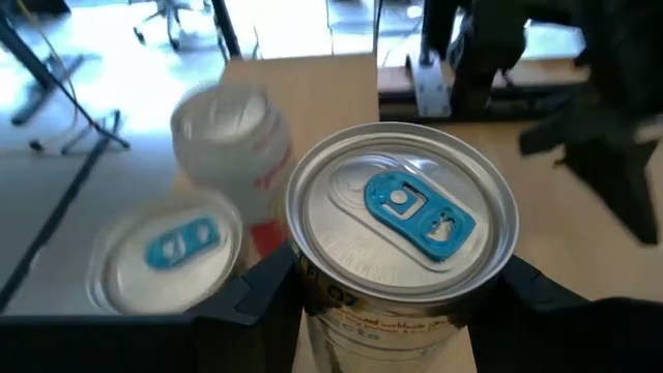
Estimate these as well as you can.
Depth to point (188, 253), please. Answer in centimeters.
10.6 cm
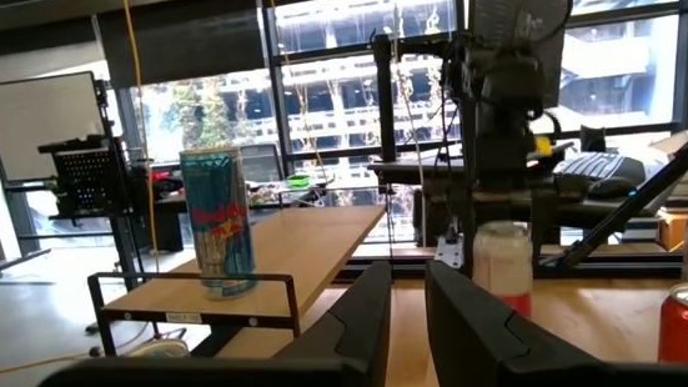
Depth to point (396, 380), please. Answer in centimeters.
45.4 cm
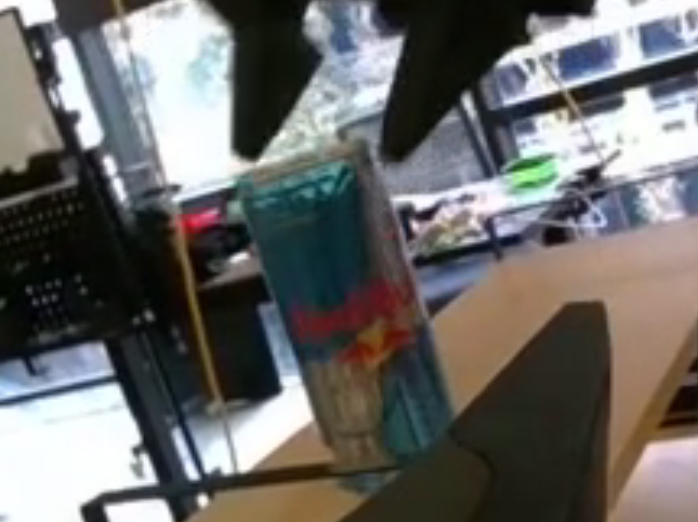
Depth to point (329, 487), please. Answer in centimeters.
43.8 cm
